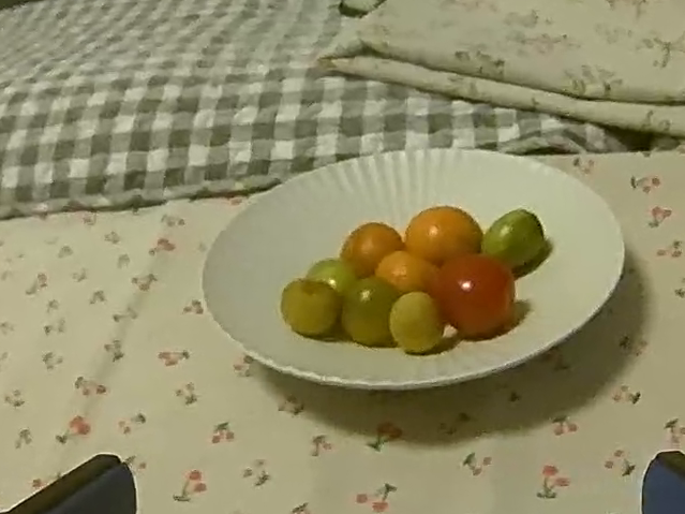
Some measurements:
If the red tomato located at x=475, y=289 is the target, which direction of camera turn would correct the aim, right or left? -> right
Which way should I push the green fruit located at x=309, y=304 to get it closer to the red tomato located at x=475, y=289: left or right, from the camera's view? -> right
